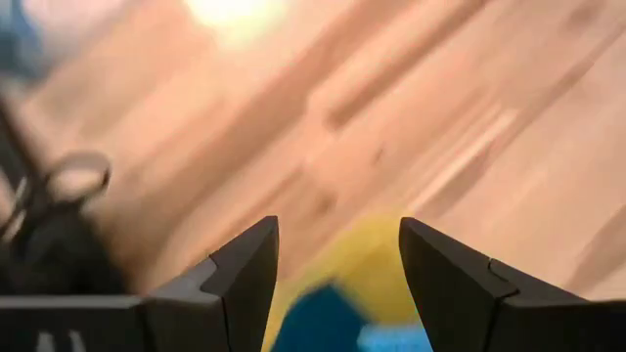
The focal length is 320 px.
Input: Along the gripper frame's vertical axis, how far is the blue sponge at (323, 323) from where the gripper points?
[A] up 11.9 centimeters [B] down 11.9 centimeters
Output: B
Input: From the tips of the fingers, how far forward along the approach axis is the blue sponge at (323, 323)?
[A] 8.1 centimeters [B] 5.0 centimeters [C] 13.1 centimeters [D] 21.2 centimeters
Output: A
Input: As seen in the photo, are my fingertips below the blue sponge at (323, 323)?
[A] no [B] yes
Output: A
